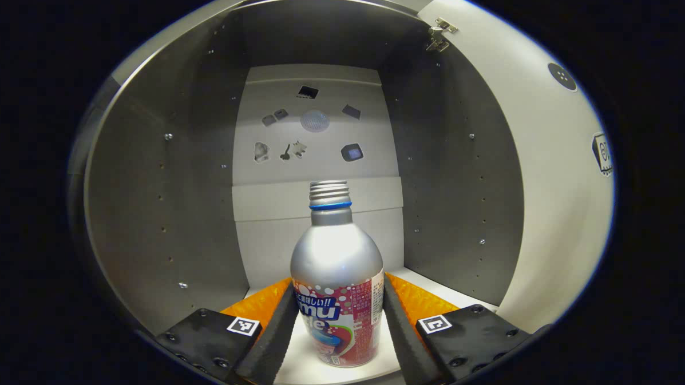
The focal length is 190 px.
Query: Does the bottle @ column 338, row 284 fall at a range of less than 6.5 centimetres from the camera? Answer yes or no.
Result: no
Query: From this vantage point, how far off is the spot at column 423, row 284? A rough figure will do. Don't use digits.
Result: twenty-eight centimetres
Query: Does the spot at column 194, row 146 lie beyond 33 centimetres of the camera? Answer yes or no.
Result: no
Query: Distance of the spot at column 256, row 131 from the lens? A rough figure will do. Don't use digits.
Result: thirty-four centimetres
